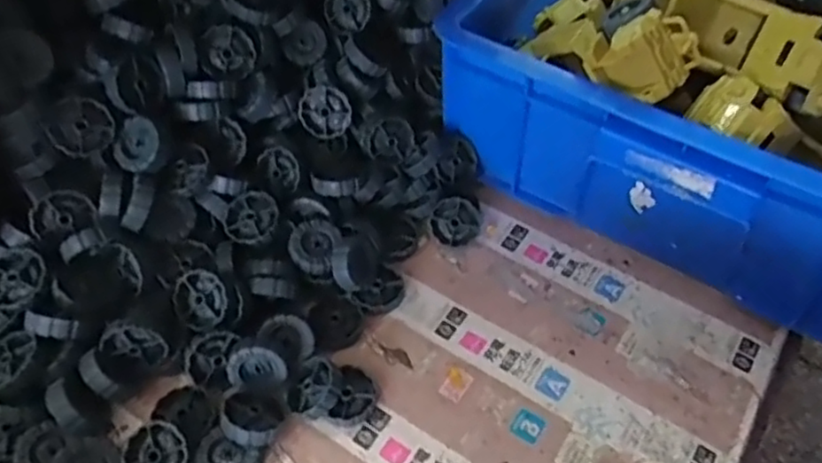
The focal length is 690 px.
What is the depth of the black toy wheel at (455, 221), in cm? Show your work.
Opposite edges: (429, 221), (482, 221)
True size ≈ 4.1 cm
Size in the image = 482 - 429 = 53 px
Depth = focal length * true size / size in the image = 690 * 4.1 / 53 = 53.4 cm
